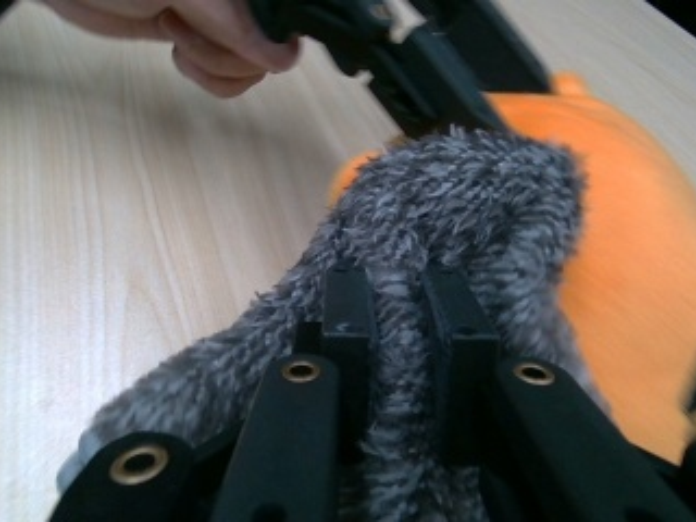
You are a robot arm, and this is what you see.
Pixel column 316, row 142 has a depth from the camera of 262 mm.
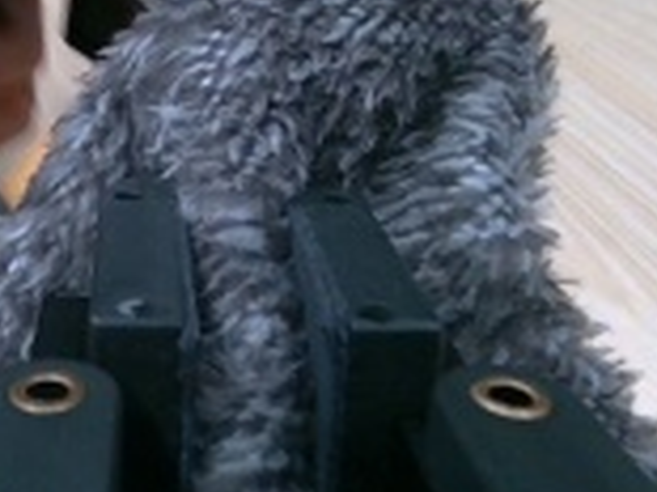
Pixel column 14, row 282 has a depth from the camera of 82 mm.
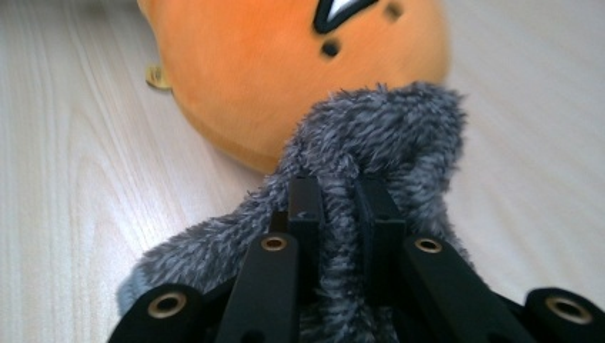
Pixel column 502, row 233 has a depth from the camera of 157 mm.
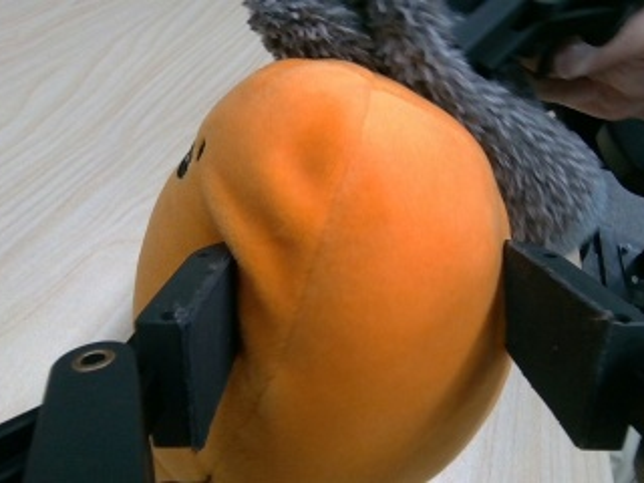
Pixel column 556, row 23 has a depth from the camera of 131 mm.
